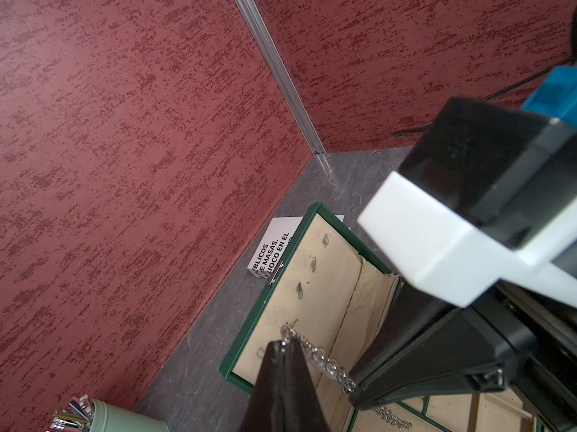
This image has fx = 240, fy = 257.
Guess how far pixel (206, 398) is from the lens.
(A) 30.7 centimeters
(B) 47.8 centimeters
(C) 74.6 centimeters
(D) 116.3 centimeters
(B) 47.8 centimeters
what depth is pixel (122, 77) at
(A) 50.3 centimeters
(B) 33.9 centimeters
(A) 50.3 centimeters
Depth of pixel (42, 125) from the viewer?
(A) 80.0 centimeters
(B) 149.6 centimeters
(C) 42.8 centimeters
(C) 42.8 centimeters
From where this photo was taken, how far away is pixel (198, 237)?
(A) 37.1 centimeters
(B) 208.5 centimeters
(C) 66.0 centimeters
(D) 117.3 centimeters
(C) 66.0 centimeters
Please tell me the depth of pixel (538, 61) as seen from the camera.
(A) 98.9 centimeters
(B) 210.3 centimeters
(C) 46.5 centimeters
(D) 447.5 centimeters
(C) 46.5 centimeters
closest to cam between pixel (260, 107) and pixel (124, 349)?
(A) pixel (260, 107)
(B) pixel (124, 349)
(B) pixel (124, 349)
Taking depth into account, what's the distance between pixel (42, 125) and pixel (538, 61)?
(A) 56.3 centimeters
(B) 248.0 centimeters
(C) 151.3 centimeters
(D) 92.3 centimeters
(D) 92.3 centimeters
